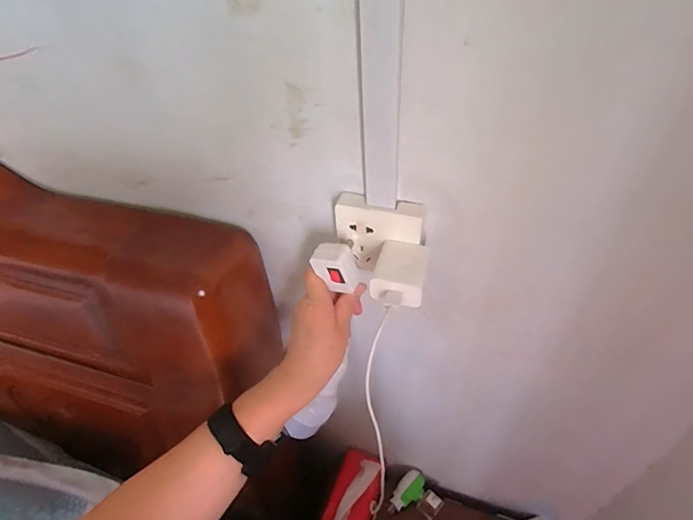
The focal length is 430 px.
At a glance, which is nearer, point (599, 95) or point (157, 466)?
point (599, 95)

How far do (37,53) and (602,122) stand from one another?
1.806 ft

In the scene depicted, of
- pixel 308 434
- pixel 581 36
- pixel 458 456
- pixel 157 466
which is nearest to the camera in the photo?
pixel 581 36

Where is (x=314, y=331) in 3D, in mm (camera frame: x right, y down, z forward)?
(-30, 68, 410)

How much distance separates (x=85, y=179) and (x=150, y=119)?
0.494 ft

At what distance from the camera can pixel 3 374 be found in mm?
735

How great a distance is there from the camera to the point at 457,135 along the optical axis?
1.149 ft

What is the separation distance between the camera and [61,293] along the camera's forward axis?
1.760 feet

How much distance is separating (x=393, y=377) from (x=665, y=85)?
0.48 metres

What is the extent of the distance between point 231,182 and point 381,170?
18.3cm

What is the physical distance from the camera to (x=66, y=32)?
1.435ft

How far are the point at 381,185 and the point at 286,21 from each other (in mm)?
151

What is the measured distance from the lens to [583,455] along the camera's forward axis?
633 millimetres

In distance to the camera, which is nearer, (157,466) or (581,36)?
(581,36)

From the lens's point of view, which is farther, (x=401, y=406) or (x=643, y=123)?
(x=401, y=406)

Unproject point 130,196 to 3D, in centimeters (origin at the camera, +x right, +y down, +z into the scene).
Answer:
(-26.9, -8.0, 53.7)

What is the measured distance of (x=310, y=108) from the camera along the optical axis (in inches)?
14.64

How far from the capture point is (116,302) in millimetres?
499

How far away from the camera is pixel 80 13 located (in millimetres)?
423

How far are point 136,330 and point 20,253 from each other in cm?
17.6

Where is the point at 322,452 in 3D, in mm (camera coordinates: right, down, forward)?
(-48, 388, 857)

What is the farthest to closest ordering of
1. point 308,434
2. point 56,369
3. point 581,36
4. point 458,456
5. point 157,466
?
point 458,456
point 56,369
point 308,434
point 157,466
point 581,36

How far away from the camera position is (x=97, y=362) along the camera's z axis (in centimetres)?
61.3
